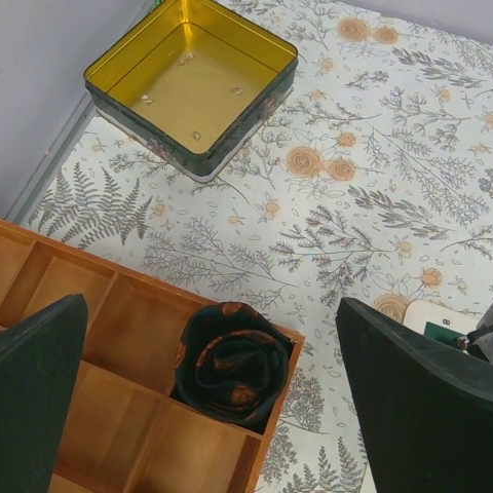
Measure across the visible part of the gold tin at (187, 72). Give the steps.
Real size ~ 18.4 cm
Edge pixels: (129, 32), (259, 123)
Apparent size = sqrt((259 - 129)**2 + (123 - 32)**2) = 159 px
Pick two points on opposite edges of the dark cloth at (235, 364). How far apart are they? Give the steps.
Real size ~ 8.7 cm
Edge pixels: (180, 337), (282, 388)
Apparent size = sqrt((282 - 180)**2 + (388 - 337)**2) = 114 px
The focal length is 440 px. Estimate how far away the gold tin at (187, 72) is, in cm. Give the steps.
Distance from the camera = focal length * real size / apparent size = 440 * 18.4 / 159 = 50.9 cm
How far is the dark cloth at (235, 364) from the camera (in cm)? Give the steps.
Distance from the camera = focal length * real size / apparent size = 440 * 8.7 / 114 = 33.6 cm
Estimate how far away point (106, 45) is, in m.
0.559
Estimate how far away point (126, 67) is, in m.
0.505
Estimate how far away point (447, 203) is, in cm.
45.6
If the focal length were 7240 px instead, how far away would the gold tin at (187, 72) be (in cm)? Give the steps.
Distance from the camera = focal length * real size / apparent size = 7240 * 18.4 / 159 = 837.8 cm
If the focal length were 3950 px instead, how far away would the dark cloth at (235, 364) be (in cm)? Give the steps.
Distance from the camera = focal length * real size / apparent size = 3950 * 8.7 / 114 = 301.4 cm
